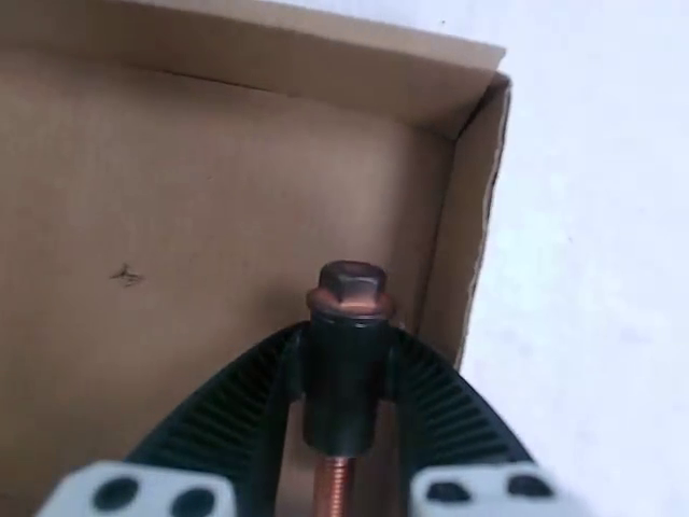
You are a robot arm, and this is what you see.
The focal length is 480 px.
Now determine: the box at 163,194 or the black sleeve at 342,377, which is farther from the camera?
The box.
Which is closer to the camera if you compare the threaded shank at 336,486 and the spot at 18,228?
The threaded shank at 336,486.
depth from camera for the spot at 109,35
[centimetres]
12.9cm.
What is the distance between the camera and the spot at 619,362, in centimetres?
14.8cm.
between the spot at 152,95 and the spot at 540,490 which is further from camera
The spot at 152,95.
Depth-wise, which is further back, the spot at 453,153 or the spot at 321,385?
The spot at 453,153.
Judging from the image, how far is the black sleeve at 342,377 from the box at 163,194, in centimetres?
8.1cm.
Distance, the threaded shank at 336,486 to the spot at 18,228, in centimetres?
12.2cm.
